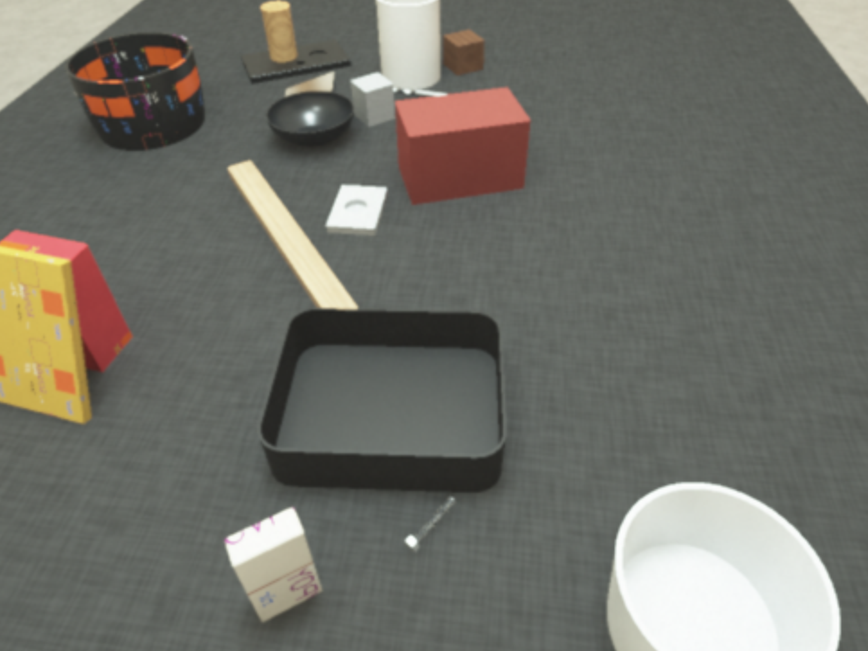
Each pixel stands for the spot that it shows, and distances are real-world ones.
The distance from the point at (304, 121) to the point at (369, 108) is 8 centimetres.
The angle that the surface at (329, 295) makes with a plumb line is 89 degrees.
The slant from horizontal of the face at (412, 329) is 90 degrees.
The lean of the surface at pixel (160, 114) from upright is 4 degrees.
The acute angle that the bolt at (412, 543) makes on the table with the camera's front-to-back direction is 42 degrees.
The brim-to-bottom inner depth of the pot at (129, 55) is 8 centimetres.
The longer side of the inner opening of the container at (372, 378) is 14 centimetres.
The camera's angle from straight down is 43 degrees.
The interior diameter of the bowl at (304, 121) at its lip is 9 centimetres.
